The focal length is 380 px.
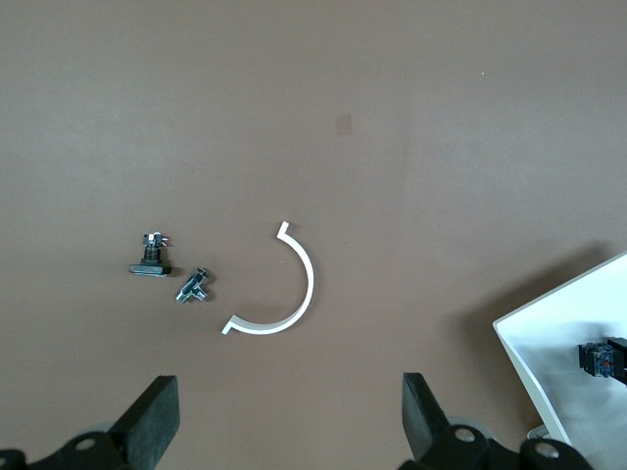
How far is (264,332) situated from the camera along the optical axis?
57.2 cm

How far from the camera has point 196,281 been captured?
0.567 m

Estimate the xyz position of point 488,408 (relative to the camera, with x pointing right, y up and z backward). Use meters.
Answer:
(0.274, -0.271, -0.601)

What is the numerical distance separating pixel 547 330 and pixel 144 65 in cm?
69.7

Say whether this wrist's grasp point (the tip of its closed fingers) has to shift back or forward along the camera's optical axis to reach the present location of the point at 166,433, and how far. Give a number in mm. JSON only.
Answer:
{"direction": "back", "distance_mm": 26}

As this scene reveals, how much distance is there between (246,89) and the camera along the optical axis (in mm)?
549

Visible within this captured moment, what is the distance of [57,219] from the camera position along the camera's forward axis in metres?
0.574

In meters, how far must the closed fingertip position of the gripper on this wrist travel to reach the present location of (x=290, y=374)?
0.460

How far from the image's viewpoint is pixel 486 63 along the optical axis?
541 mm

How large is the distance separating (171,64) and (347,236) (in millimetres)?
358

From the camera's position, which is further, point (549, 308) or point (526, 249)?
point (526, 249)

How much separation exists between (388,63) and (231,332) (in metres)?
0.465

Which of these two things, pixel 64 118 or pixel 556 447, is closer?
pixel 556 447

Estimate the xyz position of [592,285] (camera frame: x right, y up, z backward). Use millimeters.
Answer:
(379, -63, -517)

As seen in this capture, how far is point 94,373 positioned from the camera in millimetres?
601

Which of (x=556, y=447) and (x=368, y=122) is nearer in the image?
(x=556, y=447)

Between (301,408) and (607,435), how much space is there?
1.484 feet

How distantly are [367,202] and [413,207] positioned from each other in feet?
0.227

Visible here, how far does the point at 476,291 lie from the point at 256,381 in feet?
1.218

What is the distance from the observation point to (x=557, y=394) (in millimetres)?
563

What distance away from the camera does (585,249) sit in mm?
570

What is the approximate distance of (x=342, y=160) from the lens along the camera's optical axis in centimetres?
55.9

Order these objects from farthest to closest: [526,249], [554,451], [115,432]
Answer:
[526,249], [115,432], [554,451]

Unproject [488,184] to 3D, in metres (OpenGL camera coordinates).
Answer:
(0.255, 0.081, -0.561)

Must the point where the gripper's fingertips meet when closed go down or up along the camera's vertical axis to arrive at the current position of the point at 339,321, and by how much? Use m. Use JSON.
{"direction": "down", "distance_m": 0.065}

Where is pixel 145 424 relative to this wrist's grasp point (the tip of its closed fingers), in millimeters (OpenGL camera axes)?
(-45, 2, 42)

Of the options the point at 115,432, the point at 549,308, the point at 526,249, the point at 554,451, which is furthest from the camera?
the point at 526,249
